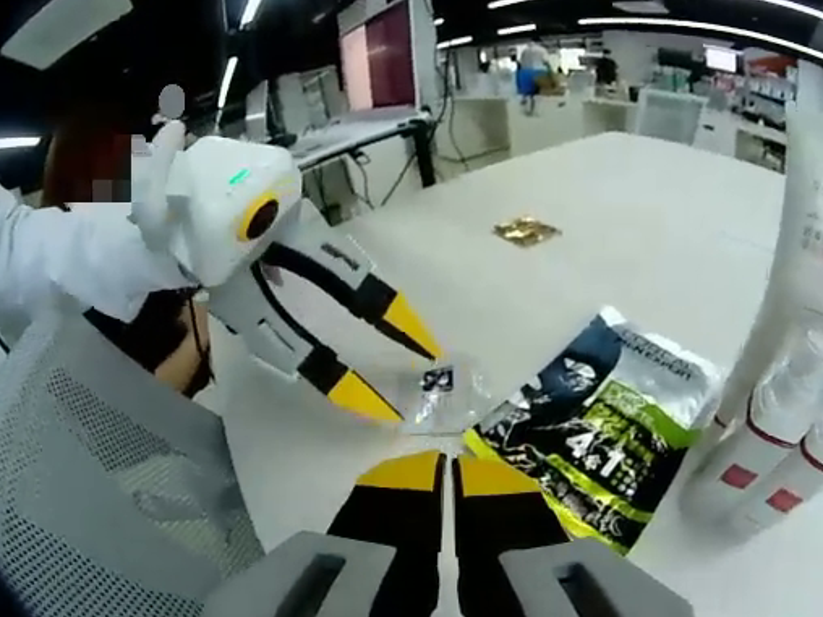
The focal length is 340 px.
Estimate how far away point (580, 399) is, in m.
0.20
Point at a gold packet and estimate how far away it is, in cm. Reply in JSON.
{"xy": [525, 230], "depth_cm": 41.0}
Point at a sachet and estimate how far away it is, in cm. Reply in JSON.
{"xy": [439, 378], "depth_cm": 24.1}
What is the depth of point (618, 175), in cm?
55.8
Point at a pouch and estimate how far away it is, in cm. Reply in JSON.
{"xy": [601, 426], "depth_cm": 18.1}
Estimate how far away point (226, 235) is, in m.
0.12
